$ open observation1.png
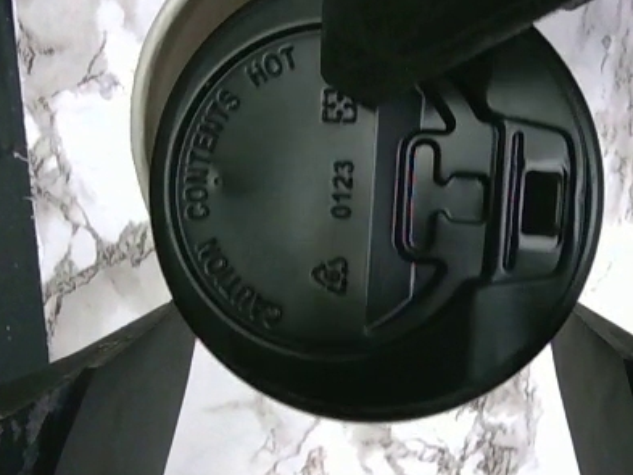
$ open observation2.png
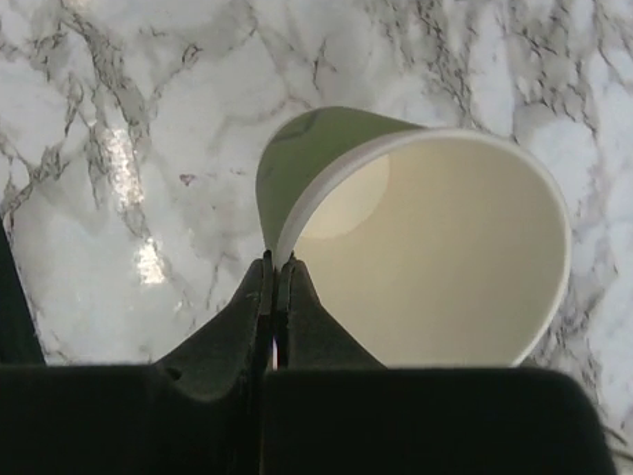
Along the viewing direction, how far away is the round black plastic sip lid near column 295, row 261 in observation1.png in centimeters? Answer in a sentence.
From where the picture was taken, the round black plastic sip lid near column 295, row 261 in observation1.png is about 11.3 cm away.
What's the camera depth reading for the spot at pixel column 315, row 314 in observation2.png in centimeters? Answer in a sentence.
The range from the camera to the spot at pixel column 315, row 314 in observation2.png is 10.5 cm.
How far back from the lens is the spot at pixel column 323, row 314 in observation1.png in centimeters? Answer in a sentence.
The z-distance from the camera to the spot at pixel column 323, row 314 in observation1.png is 11.3 cm.
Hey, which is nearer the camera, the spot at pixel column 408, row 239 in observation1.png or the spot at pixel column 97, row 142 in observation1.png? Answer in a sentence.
Comparing how far the spot at pixel column 408, row 239 in observation1.png and the spot at pixel column 97, row 142 in observation1.png are from the camera, the nearer is the spot at pixel column 408, row 239 in observation1.png.
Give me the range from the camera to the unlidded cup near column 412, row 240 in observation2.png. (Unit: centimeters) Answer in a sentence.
The camera sees the unlidded cup near column 412, row 240 in observation2.png at a depth of 21.0 cm.
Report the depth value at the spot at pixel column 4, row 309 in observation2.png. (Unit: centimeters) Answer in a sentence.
Along the camera's viewing axis, the spot at pixel column 4, row 309 in observation2.png is 32.3 cm out.
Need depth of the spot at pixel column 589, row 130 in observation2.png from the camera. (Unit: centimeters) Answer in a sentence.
Looking through the camera, the spot at pixel column 589, row 130 in observation2.png is about 32.8 cm away.
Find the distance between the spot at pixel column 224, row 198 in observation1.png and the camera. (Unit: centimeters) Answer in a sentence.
The camera is separated from the spot at pixel column 224, row 198 in observation1.png by 11.5 cm.
